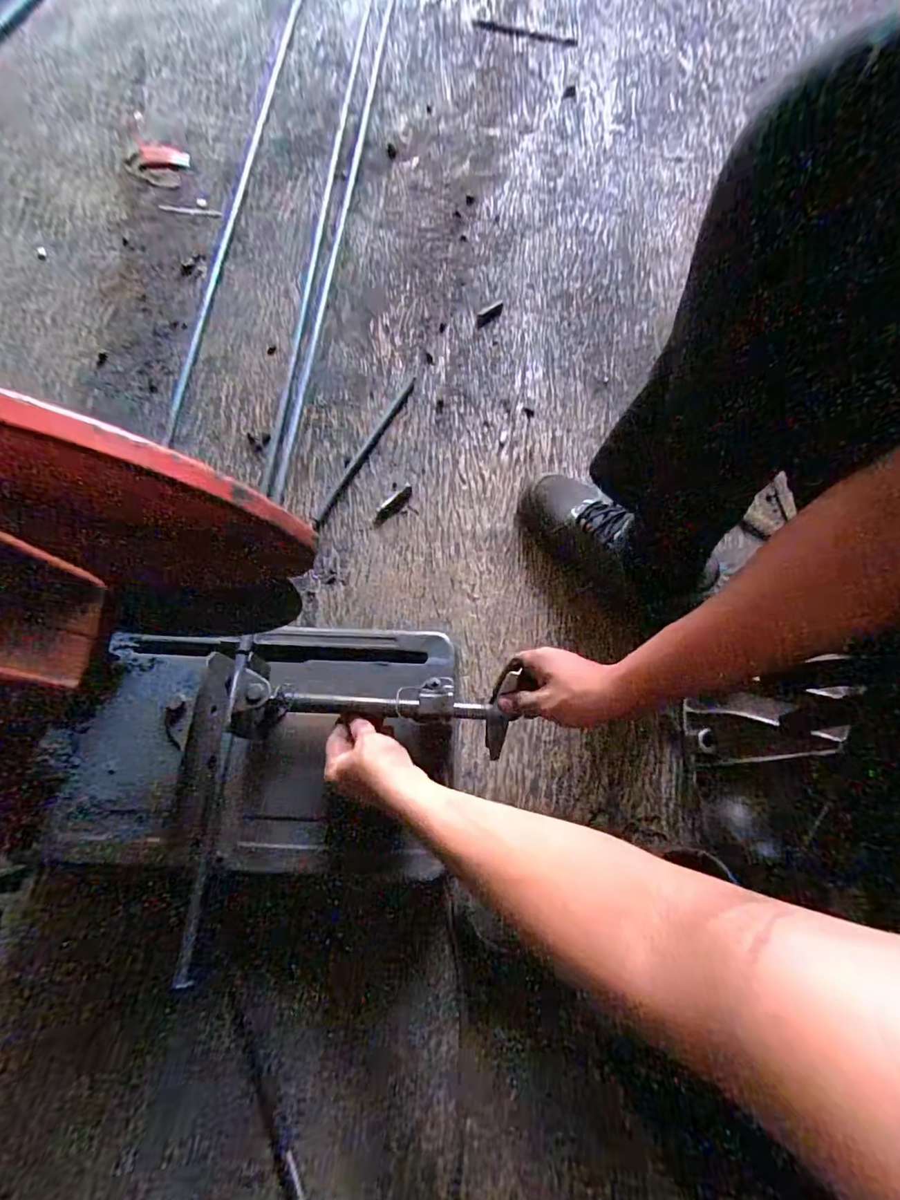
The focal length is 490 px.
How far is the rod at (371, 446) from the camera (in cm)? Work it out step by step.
Edge pixels: (414, 378), (313, 528)
True size ≈ 26.5 cm
Size in pixels = √((414 − 313)² + (528 − 378)²) = 181 px
Depth = focal length × true size / size in pixels = 490 × 26.5 / 181 = 71.7 cm
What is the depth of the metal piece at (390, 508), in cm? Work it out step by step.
Edge pixels: (372, 523), (412, 488)
True size ≈ 7.2 cm
Size in pixels = √((412 − 372)² + (523 − 488)²) = 53 px
Depth = focal length × true size / size in pixels = 490 × 7.2 / 53 = 66.6 cm
